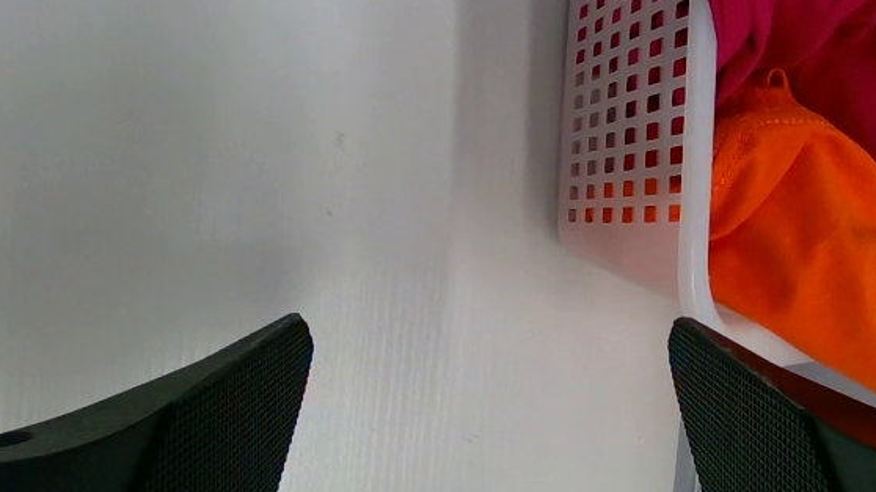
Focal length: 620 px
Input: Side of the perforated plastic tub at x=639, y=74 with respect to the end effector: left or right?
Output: Right.
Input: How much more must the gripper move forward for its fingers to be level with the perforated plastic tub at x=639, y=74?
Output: 12.4 cm.
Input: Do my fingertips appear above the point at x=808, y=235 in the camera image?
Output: No.
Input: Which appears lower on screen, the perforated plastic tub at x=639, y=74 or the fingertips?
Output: The fingertips.
